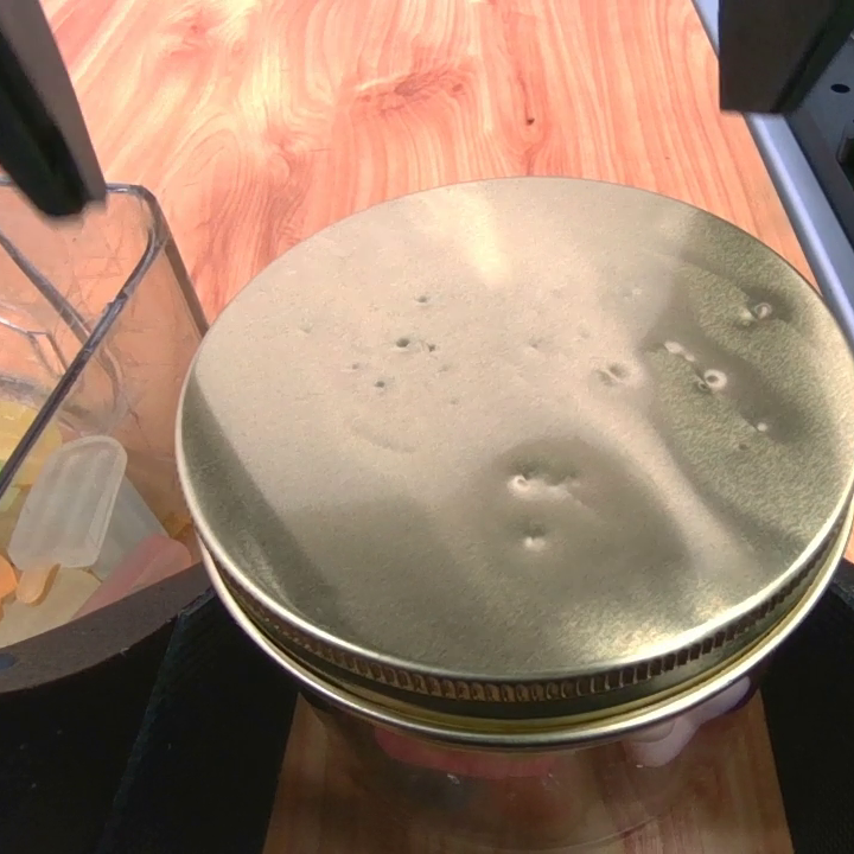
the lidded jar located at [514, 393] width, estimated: 7.6 cm
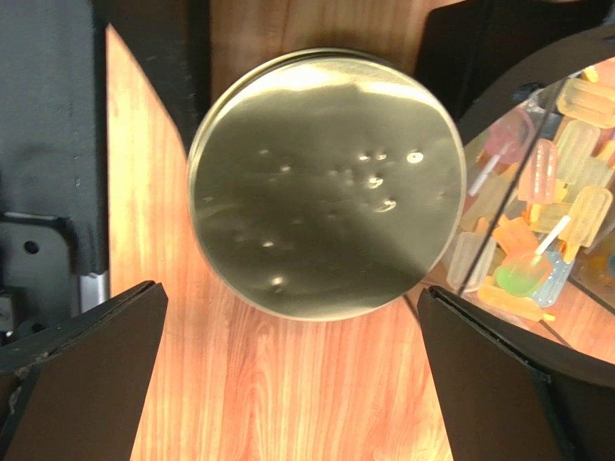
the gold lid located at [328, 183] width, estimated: 8.2 cm
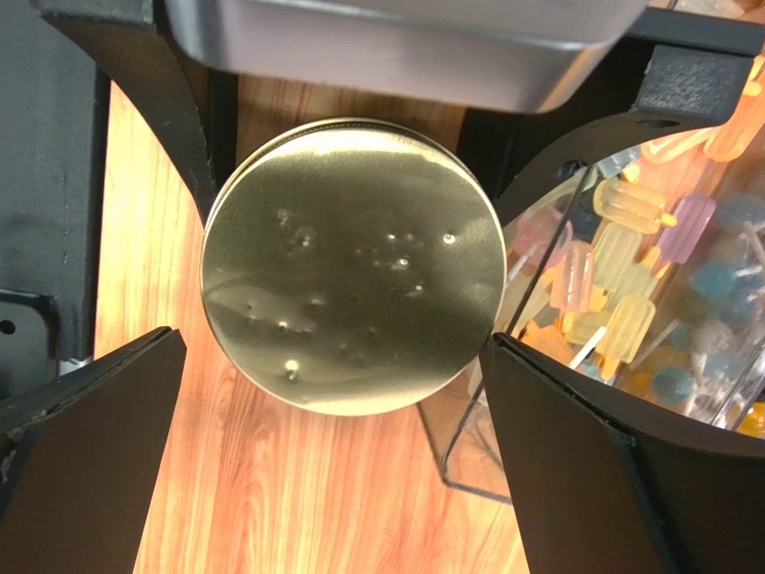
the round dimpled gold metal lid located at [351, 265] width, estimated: 8.0 cm
